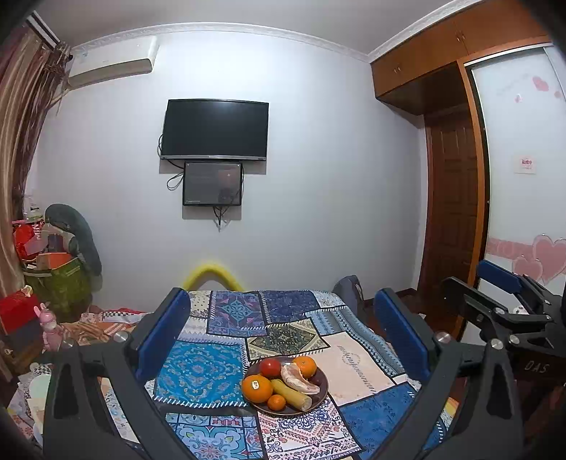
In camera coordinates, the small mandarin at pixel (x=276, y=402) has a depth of 0.346 metres.
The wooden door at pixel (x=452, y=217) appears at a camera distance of 1.656 metres.
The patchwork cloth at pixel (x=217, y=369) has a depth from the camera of 0.461 metres.
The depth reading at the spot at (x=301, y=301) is 0.849 metres.
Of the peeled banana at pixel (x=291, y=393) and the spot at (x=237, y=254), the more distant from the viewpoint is the spot at (x=237, y=254).
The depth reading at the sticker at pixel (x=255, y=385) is 0.365 metres.
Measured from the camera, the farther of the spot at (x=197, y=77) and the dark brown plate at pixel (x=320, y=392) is the spot at (x=197, y=77).
